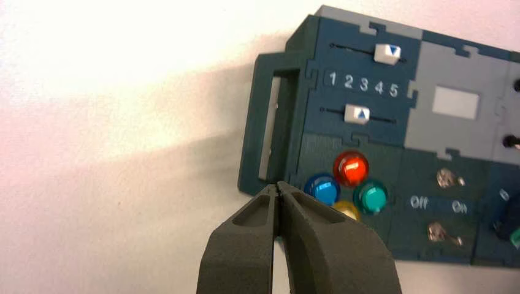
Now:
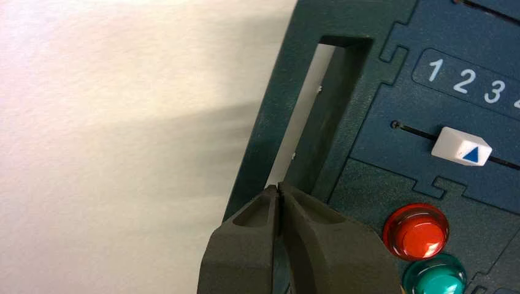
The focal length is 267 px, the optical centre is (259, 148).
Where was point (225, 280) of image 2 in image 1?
on the gripper
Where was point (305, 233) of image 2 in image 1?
on the gripper
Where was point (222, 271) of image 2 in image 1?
on the gripper
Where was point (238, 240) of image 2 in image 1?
on the gripper
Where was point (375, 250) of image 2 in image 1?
on the gripper
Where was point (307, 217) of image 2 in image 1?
on the gripper
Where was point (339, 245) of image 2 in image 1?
on the gripper
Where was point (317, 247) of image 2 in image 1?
on the gripper
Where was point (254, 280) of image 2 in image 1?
on the gripper
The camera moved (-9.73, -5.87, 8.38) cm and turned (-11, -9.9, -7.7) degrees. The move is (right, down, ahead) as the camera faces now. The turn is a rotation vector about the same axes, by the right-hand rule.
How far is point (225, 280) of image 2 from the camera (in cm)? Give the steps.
Same point in image 1: it moves with the camera, so can't triangulate
Depth by eye: about 6.9 cm
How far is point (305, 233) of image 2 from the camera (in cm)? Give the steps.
Same point in image 1: it moves with the camera, so can't triangulate
Depth by eye: about 8.8 cm
